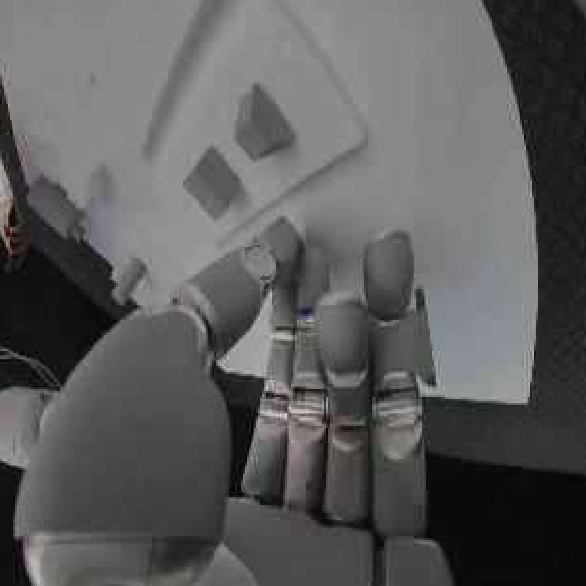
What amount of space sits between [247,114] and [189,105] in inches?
1.84

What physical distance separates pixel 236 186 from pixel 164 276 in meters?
0.134

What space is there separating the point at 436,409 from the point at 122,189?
29.9 centimetres

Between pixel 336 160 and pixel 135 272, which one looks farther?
pixel 135 272

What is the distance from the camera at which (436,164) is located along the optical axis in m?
0.089

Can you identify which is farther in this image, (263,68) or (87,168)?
(87,168)

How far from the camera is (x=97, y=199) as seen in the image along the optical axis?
0.626 feet

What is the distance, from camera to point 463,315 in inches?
4.99

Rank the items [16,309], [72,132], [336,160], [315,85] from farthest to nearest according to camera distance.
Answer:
[16,309] → [72,132] → [336,160] → [315,85]

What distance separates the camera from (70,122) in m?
0.126

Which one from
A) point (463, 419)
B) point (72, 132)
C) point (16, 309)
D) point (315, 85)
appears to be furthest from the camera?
point (16, 309)

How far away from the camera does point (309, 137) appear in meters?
0.095

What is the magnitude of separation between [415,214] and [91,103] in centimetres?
17.7

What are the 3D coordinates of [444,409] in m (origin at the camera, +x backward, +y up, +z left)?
(-0.202, -0.074, -0.136)

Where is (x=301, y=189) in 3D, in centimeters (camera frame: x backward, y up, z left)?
(-12.2, 3.9, -0.5)

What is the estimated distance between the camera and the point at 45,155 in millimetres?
153

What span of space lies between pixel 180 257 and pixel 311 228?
4.80 inches

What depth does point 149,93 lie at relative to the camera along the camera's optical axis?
3.87 inches

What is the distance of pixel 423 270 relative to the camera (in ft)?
0.404

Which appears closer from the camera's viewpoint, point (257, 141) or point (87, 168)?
point (257, 141)

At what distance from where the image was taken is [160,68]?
0.290 ft

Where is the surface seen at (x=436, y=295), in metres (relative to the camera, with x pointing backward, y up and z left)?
(-0.128, 0.001, -0.075)
